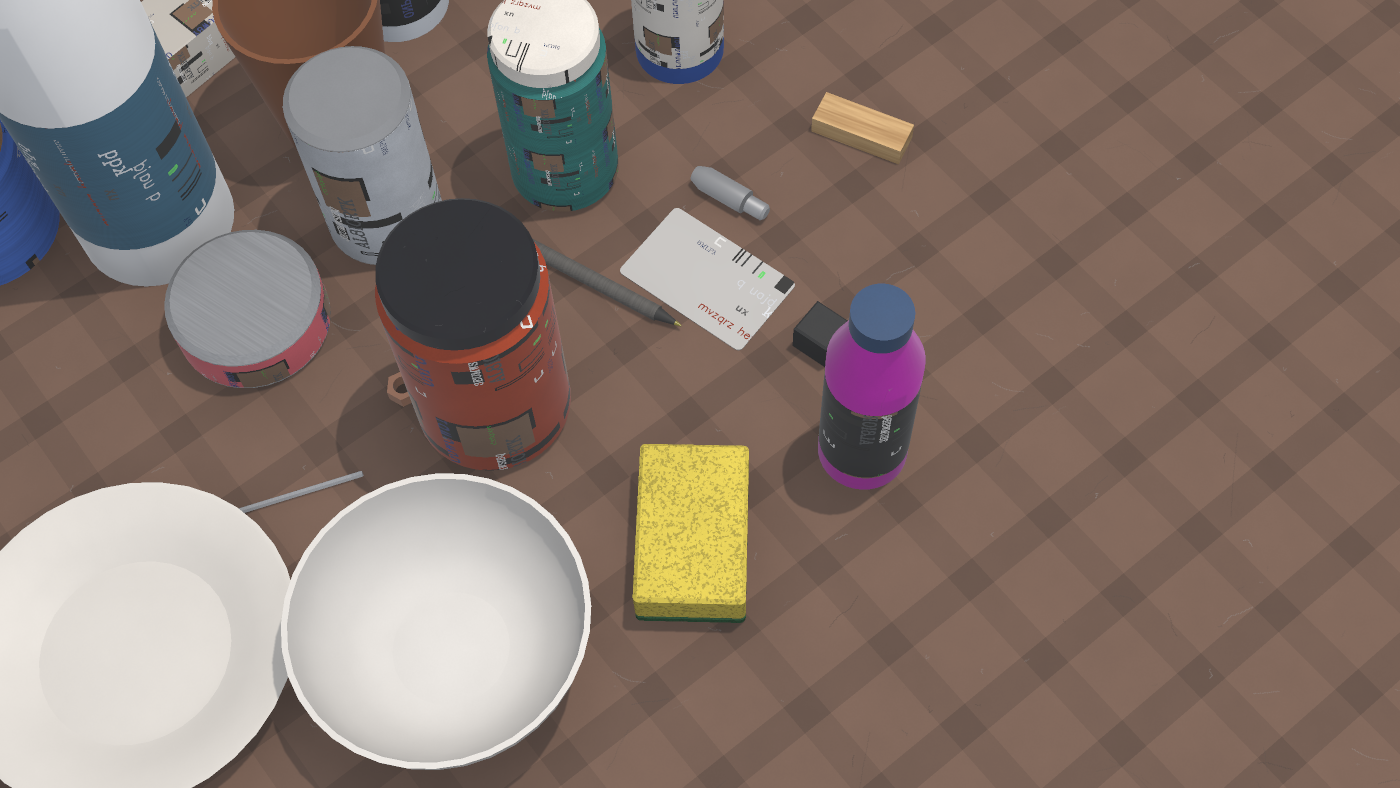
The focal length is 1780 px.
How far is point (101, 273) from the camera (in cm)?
101.2
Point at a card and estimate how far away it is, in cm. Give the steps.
Pixel: (707, 278)
Endpoints: (647, 238), (767, 317)
Apparent span = sqrt((767 - 647)**2 + (317 - 238)**2) = 144 px
True span ~ 8.5 cm
Distance = focal length * true span / apparent span = 1780 * 8.5 / 144 = 105.1 cm
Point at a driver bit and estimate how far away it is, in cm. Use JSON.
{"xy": [301, 492], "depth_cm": 94.5}
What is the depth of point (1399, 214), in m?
1.011
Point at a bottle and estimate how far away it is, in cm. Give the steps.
Pixel: (871, 389)
Endpoints: (824, 380), (919, 392)
Apparent span = sqrt((919 - 824)**2 + (392 - 380)**2) = 96 px
True span ~ 4.6 cm
Distance = focal length * true span / apparent span = 1780 * 4.6 / 96 = 85.3 cm
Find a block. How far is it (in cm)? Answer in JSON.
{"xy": [816, 332], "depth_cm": 96.0}
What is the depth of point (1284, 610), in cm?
90.8
